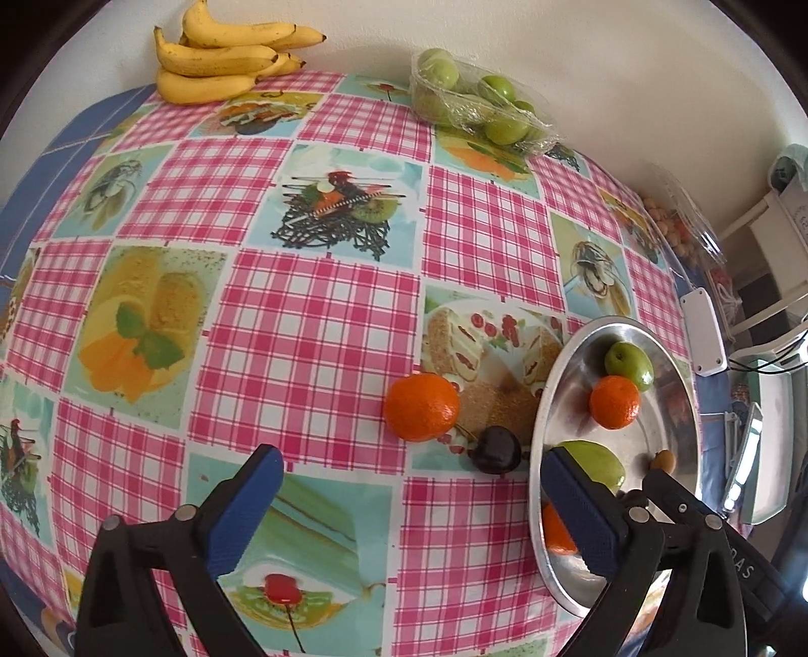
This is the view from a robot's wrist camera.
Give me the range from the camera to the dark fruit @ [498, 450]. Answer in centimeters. 16.1 centimeters from the camera.
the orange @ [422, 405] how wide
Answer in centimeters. Close to 3.7 centimeters.
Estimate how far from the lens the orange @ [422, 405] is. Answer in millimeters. Looks like 145 millimeters.
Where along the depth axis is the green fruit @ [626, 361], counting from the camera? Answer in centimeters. Approximately 19.7 centimeters.
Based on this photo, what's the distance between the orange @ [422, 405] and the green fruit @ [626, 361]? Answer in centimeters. My estimate is 17.1 centimeters.
